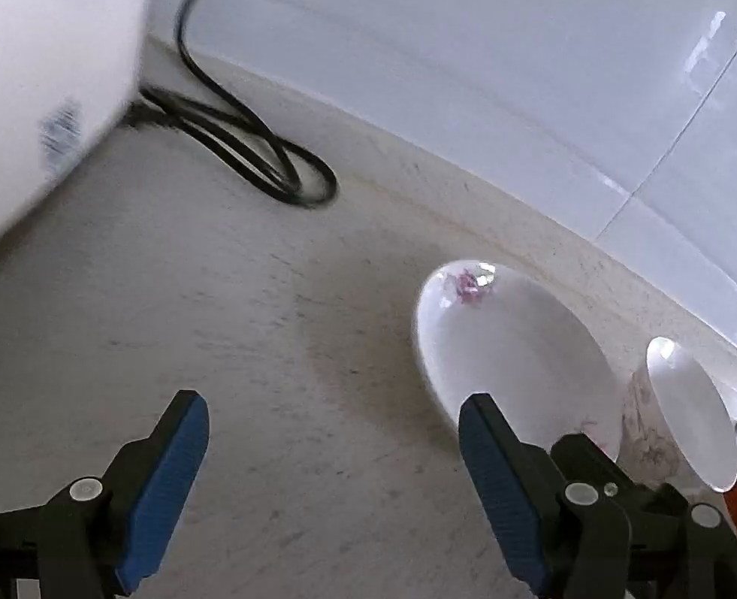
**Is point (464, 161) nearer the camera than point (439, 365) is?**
No.

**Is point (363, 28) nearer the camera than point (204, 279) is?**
No.

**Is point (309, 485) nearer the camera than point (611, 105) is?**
Yes.

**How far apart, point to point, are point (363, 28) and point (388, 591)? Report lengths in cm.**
27.5cm.

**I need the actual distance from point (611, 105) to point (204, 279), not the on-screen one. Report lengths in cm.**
26.0cm.

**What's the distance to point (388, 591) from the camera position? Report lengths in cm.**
13.7cm.

